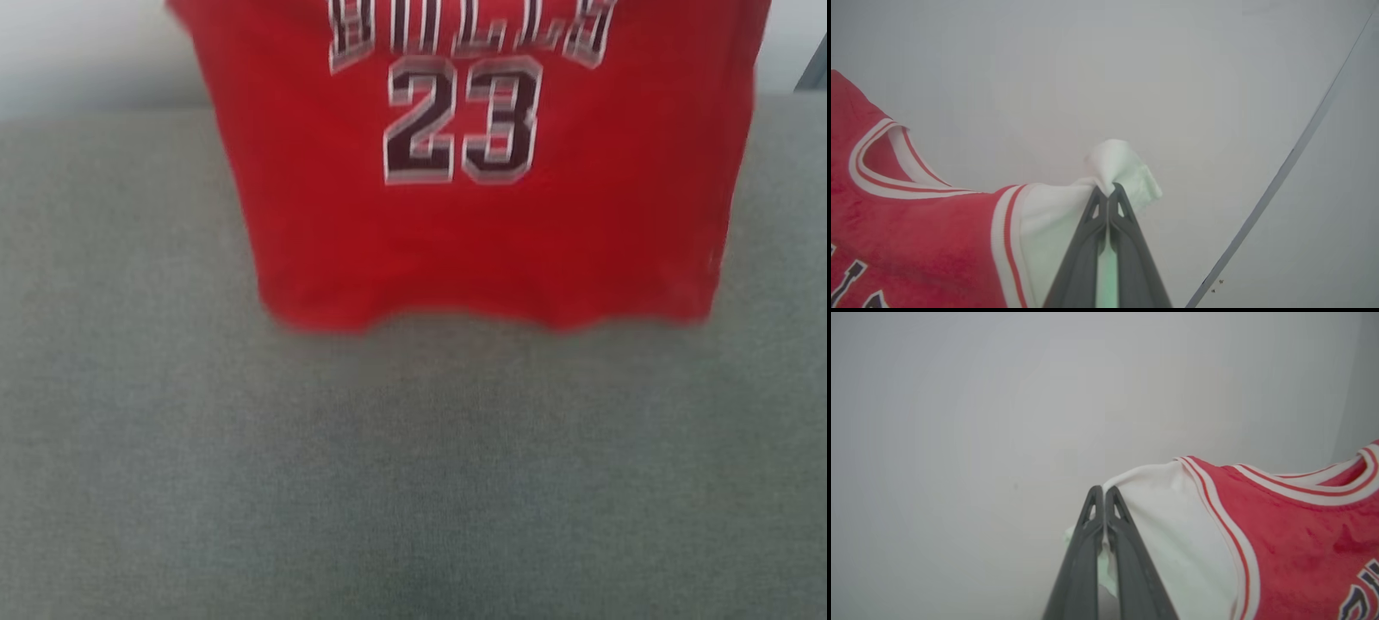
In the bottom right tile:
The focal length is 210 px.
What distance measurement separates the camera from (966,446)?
344 millimetres

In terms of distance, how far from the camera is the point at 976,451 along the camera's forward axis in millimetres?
348

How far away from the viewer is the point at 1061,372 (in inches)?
14.12

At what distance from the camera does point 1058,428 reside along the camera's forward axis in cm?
38.0

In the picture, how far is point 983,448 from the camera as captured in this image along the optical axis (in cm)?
34.9

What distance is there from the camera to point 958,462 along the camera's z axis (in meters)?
0.345

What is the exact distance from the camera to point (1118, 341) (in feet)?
1.217

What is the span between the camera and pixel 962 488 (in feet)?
1.164
